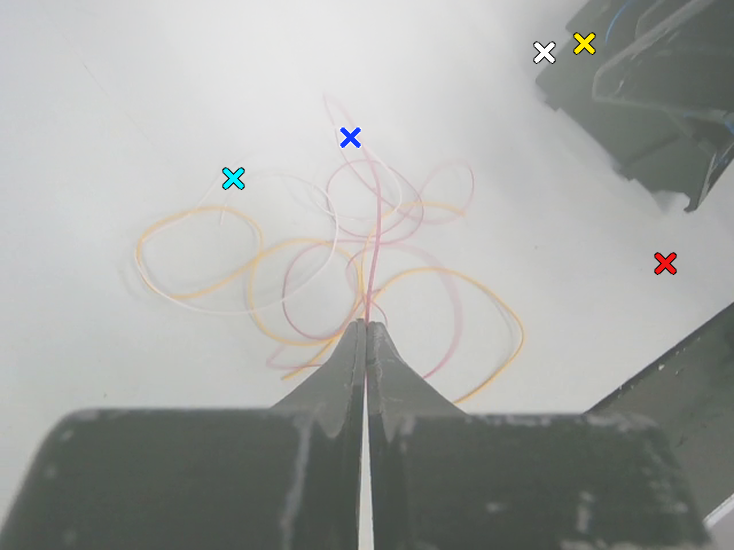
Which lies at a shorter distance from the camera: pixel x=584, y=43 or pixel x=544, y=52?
Pixel x=584, y=43, it seems.
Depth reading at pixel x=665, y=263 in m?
About 0.391 meters from the camera.
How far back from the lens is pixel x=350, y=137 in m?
The camera is 0.371 meters from pixel x=350, y=137.
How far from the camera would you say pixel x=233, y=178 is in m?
The depth is 0.356 meters.
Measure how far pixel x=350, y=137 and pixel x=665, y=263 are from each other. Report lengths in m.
roughly 0.296 meters
